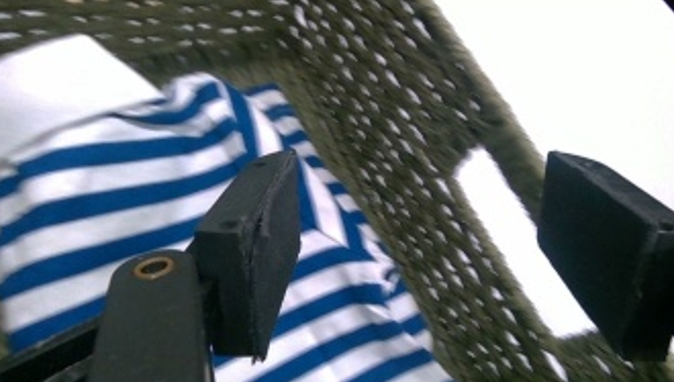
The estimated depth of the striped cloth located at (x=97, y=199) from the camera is 17.5 centimetres.
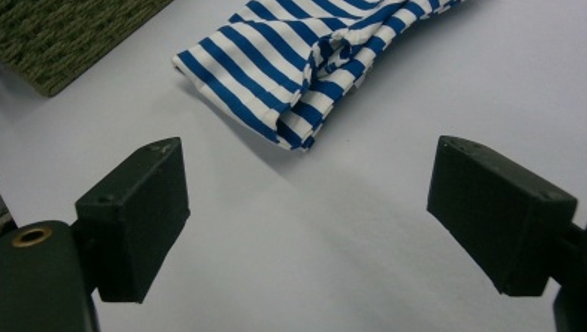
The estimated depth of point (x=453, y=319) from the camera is 14.3 centimetres.
